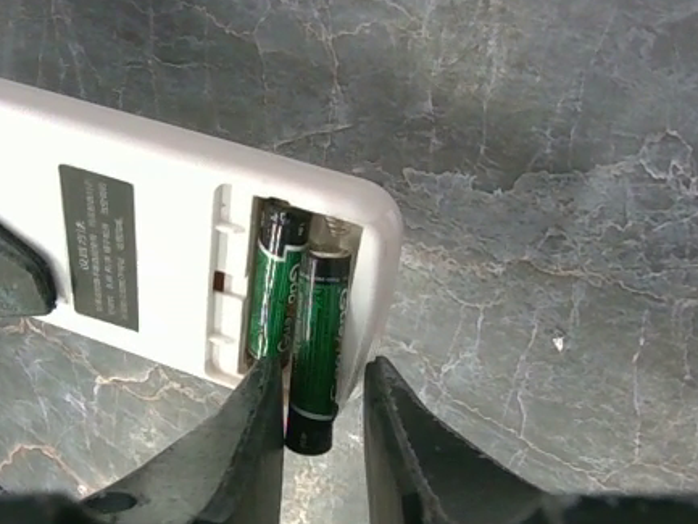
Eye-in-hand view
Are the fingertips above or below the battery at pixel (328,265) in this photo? below
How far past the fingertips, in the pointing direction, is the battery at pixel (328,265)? about 0.6 cm
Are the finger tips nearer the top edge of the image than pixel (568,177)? no
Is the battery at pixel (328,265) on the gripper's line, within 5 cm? yes
